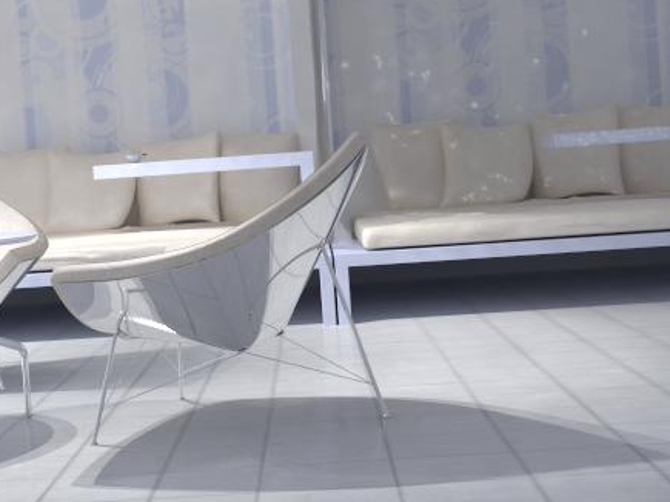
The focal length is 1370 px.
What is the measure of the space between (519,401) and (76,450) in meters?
1.20

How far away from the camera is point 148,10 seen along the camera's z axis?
7.89m

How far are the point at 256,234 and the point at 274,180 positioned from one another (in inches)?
169

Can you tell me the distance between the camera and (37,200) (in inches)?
300

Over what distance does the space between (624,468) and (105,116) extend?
552cm

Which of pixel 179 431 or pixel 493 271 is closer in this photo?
pixel 179 431

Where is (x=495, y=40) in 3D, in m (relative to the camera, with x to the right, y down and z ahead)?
(0.92, -1.21, 7.93)

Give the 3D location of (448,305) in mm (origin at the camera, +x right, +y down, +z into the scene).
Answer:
(516, 248, 6283)

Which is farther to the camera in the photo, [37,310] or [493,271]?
[493,271]

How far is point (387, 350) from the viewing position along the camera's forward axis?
4922 millimetres

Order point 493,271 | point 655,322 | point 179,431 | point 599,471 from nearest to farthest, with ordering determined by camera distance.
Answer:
point 599,471 → point 179,431 → point 655,322 → point 493,271

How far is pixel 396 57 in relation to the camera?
7.93 meters

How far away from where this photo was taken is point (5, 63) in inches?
311

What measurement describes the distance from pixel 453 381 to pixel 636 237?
1.90 meters

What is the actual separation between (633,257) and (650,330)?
2.85m

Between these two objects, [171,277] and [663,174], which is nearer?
[171,277]

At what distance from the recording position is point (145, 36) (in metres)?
7.89

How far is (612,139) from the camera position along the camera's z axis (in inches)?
258

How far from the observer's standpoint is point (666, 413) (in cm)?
348

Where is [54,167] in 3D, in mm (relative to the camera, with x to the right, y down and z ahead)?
(-1574, -471, 7578)

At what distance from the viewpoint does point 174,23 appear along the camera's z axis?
7.90 m

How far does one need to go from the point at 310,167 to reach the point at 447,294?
37.0 inches

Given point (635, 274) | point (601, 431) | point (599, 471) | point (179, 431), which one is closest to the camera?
point (599, 471)
